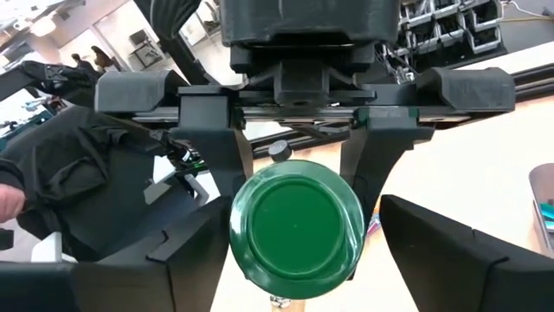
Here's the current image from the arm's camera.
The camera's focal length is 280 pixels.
What's the depth to point (x=103, y=40)? No need to be exact. Tell me briefly. -> Approximately 4407 mm.
Tell me how far into the scene the lid at pixel (x=294, y=227) sits, measured from the camera. No need to be exact. Tell me briefly. -> I'd say 91 mm.
Check which of point (x=273, y=15) and point (x=430, y=133) is farther from the camera. Tell me briefly. -> Point (x=430, y=133) is the farther one.
Quick one: how much further out is point (x=126, y=144) than point (x=337, y=138)? No need to be exact. Tell me briefly. -> Roughly 601 mm.
Quick one: depth of point (x=286, y=262)? No need to be exact. Tell me briefly. -> About 89 mm.
From where this photo was taken, how far away is point (x=16, y=78)? No need to be exact. Tell me briefly. -> Roughly 542 mm from the viewpoint.
Report the point-to-point distance between the lid at pixel (x=294, y=227) and point (x=337, y=138). No need to be exact. Tell me briefly. -> Estimated: 596 mm.
